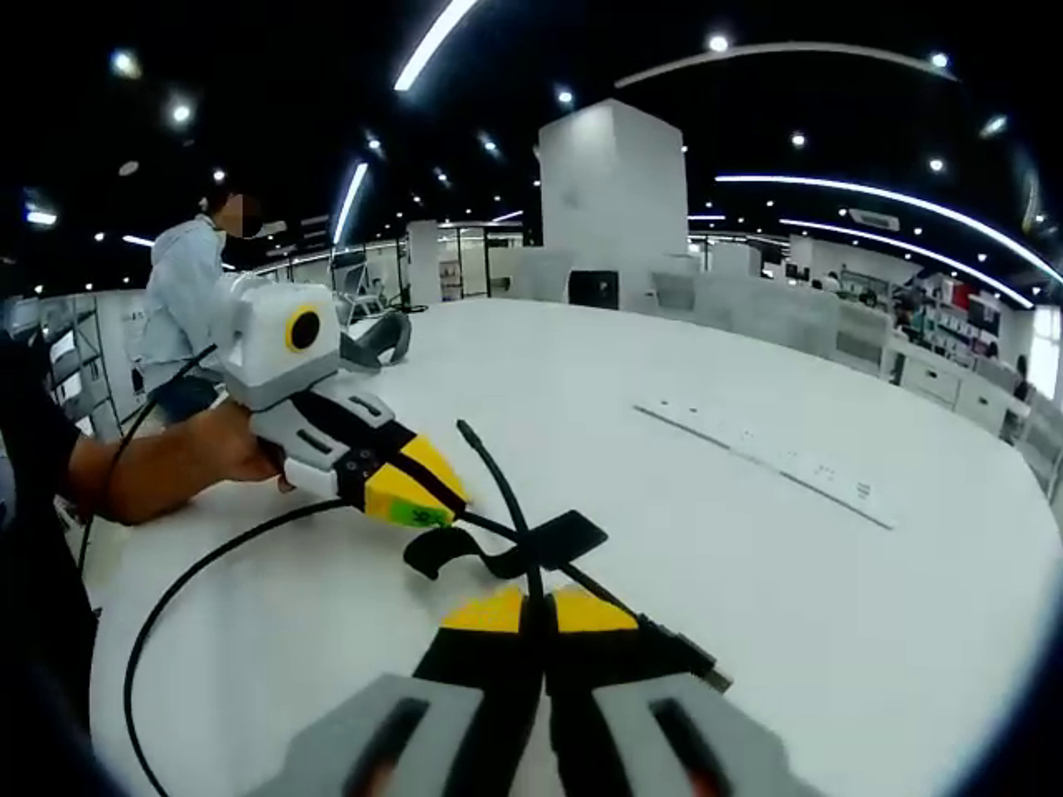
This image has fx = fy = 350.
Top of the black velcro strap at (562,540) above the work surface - 0.032m.
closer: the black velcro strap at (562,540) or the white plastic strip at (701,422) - The black velcro strap.
